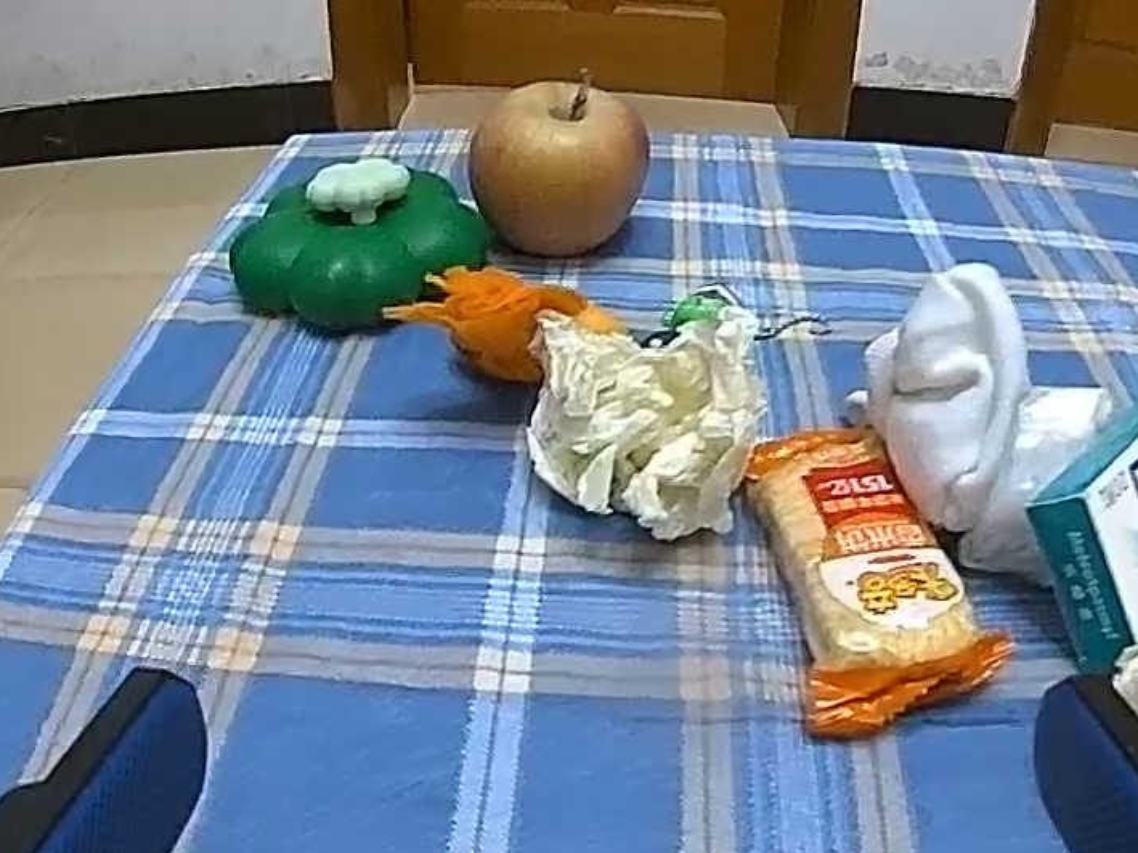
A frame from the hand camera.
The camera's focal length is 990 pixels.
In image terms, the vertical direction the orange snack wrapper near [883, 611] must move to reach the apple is up.
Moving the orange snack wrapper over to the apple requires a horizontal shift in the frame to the left.
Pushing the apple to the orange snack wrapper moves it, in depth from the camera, closer
